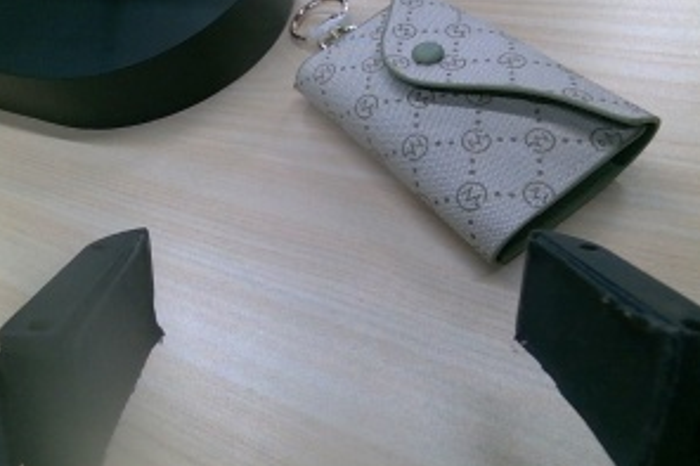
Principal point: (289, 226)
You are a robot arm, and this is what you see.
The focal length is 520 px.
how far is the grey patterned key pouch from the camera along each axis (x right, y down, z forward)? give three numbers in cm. (6.2, -2.9, 15.4)
